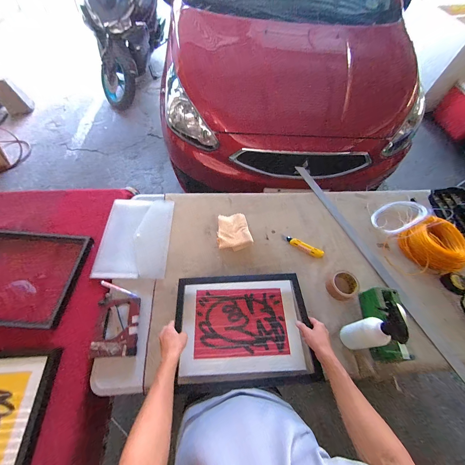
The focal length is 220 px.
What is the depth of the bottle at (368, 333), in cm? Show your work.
Edge pixels: (342, 343), (390, 334)
True size across the line of sight: about 13.0 cm
Apparent size = sqrt((390 - 342)^2 + (343 - 334)^2) = 49 px
Distance from the camera = focal length * true size / apparent size = 220 * 13.0 / 49 = 58.4 cm
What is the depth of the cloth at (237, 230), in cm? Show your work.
Edge pixels: (235, 213), (235, 251)
True size across the line of sight: about 14.7 cm
Apparent size = 251 - 213 = 38 px
Distance from the camera = focal length * true size / apparent size = 220 * 14.7 / 38 = 85.1 cm
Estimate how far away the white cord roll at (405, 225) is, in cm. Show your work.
Edge pixels: (374, 228), (424, 205)
True size across the line of sight: about 22.8 cm
Apparent size = sqrt((424 - 374)^2 + (228 - 205)^2) = 55 px
Distance from the camera = focal length * true size / apparent size = 220 * 22.8 / 55 = 91.2 cm
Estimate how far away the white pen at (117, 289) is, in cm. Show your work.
Edge pixels: (100, 282), (137, 298)
True size across the line of sight: about 13.4 cm
Apparent size = sqrt((137 - 100)^2 + (298 - 282)^2) = 40 px
Distance from the camera = focal length * true size / apparent size = 220 * 13.4 / 40 = 73.7 cm
